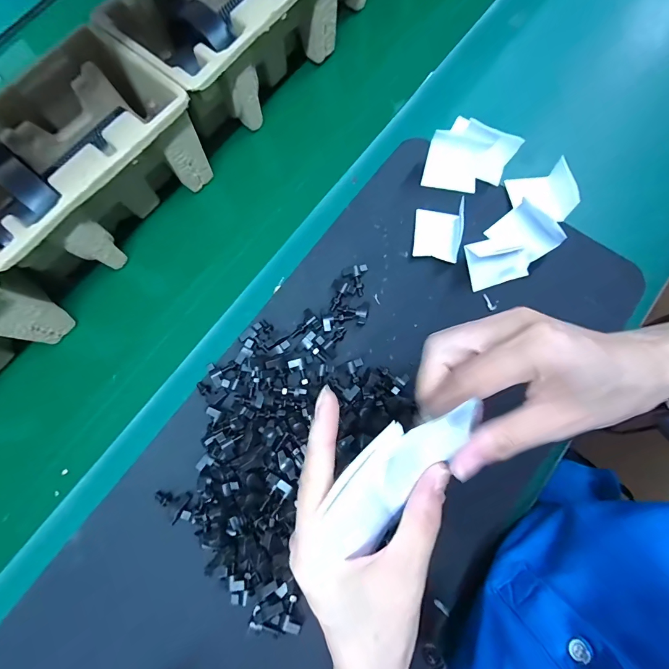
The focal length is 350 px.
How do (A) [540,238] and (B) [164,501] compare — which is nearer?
(B) [164,501]

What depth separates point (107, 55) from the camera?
35.1 centimetres

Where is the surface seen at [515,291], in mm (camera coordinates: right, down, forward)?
(186, -44, 362)

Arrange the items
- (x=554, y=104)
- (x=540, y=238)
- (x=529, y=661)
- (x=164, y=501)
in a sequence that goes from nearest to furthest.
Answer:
(x=529, y=661) < (x=164, y=501) < (x=540, y=238) < (x=554, y=104)

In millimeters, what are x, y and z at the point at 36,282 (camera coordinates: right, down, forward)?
(-332, -58, 393)

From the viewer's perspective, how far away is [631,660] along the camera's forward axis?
18.1cm

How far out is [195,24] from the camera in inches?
13.51

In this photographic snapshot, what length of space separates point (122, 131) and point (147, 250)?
0.142 metres

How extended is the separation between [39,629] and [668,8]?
96.2cm

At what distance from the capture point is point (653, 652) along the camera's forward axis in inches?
7.04

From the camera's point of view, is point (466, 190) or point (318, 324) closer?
point (318, 324)

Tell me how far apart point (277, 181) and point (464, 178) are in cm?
23.6

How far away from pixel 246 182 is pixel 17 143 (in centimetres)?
22.1

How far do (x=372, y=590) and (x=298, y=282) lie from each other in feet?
0.928

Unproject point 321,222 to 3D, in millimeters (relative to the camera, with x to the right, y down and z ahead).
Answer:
(-15, -123, 390)

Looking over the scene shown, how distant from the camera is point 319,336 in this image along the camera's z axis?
0.352m

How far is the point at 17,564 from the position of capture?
0.314 m

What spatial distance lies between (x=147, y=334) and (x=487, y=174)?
0.438 metres

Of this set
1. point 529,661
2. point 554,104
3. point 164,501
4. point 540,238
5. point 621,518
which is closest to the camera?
point 529,661

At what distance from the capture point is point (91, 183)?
0.978ft

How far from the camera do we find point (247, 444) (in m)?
0.312

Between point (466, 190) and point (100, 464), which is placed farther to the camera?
point (466, 190)

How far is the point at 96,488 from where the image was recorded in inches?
12.92
